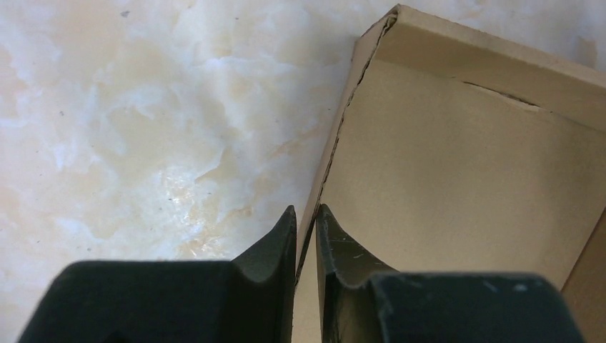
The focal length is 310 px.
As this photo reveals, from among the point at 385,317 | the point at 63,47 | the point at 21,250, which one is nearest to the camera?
the point at 385,317

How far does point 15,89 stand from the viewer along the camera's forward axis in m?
0.162

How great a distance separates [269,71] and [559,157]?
18.0cm

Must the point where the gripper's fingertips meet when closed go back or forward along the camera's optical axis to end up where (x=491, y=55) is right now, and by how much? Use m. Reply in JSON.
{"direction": "back", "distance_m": 0.021}

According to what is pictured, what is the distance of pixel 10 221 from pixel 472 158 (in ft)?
0.898

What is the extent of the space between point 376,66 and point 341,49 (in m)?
0.021

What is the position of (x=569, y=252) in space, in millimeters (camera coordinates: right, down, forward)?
(171, 53, 200)

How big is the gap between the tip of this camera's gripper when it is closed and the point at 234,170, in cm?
5.4

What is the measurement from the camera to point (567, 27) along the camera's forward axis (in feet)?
0.550

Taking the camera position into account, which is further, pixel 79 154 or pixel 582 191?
pixel 582 191

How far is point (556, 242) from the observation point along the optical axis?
19.8cm

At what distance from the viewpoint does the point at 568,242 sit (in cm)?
19.8

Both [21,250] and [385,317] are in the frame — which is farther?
[21,250]

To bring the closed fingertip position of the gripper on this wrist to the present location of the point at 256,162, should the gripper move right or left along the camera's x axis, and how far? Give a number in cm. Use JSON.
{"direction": "left", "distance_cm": 2.9}

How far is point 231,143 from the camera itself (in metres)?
0.174

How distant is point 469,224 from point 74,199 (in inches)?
9.33

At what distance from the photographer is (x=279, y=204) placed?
0.601 ft

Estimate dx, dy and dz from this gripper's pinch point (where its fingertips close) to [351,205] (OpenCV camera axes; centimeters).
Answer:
(2.6, 0.1, 3.6)

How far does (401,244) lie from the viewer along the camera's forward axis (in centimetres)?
19.3

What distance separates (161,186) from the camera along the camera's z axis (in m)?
0.177

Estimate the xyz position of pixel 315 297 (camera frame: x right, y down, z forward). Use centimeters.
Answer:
(0.5, 8.1, 19.8)

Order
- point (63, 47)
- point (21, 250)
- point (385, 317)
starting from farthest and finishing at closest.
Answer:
point (21, 250), point (63, 47), point (385, 317)

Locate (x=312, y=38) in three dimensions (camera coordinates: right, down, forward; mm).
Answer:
(2, -70, 163)

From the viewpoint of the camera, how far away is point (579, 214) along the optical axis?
194mm

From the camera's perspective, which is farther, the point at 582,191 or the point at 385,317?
the point at 582,191

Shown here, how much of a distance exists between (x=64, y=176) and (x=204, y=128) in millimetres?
85

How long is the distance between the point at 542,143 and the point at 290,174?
152 mm
